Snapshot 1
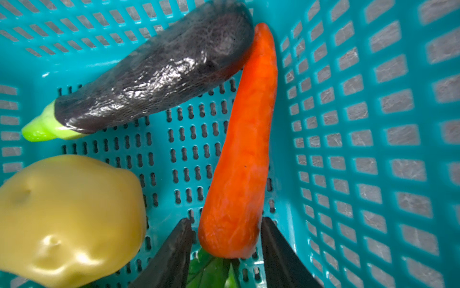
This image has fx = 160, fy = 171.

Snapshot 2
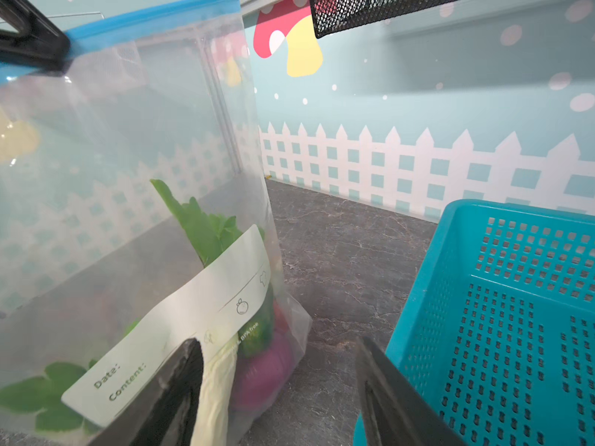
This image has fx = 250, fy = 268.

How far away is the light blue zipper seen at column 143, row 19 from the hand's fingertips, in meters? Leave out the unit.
0.17

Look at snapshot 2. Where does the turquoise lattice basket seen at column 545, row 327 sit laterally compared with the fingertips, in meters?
0.32 right

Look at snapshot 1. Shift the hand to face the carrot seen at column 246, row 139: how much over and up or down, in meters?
0.01 right; 0.05 up

